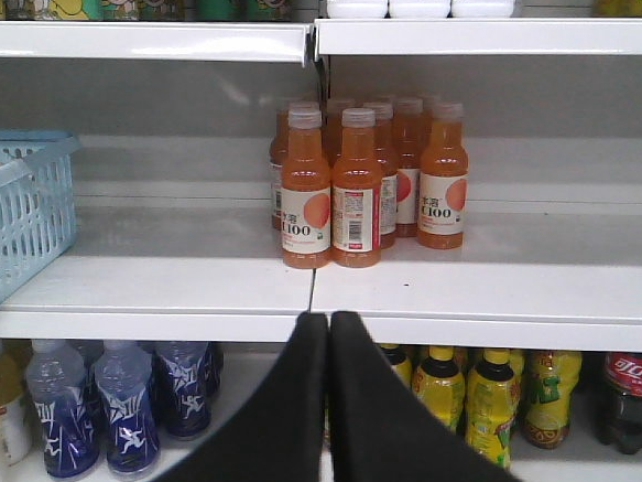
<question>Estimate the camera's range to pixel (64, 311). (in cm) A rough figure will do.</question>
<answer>I'd say 60 cm.</answer>
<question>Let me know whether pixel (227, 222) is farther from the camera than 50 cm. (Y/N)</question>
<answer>Y</answer>
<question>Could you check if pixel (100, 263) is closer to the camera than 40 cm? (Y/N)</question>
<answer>N</answer>
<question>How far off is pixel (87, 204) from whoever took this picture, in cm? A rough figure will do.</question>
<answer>It's 91 cm away.</answer>
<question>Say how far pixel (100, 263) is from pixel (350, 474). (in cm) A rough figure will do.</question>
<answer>Approximately 70 cm.</answer>
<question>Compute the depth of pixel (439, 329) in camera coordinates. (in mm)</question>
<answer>I'd estimate 585 mm.</answer>
